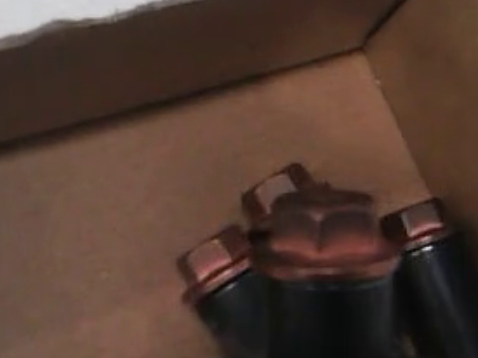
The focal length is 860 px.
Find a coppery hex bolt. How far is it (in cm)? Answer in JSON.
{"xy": [416, 225], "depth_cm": 18.9}
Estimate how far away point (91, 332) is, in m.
0.176
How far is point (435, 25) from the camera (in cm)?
18.3
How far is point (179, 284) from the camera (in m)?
0.184
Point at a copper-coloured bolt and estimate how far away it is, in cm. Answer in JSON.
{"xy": [219, 259], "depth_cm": 17.6}
